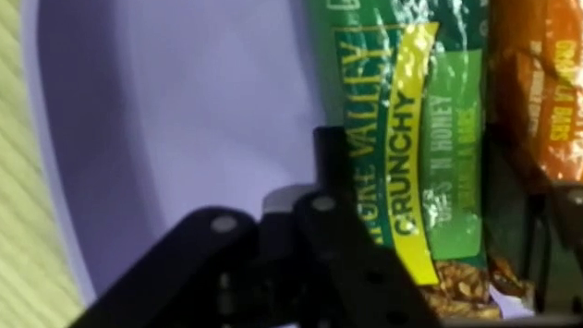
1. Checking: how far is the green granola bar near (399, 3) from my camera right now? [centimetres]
14.5
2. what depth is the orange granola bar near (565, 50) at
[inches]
6.0
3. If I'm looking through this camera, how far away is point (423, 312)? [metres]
0.090
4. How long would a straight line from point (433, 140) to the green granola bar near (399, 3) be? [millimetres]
34
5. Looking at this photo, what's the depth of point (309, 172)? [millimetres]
190
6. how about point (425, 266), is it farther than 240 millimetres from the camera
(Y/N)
N
